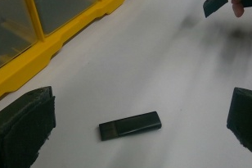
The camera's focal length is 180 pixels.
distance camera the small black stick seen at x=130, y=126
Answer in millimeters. 173 millimeters
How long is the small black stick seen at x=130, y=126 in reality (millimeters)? 61 millimeters
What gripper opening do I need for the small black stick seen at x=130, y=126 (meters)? 0.017 meters
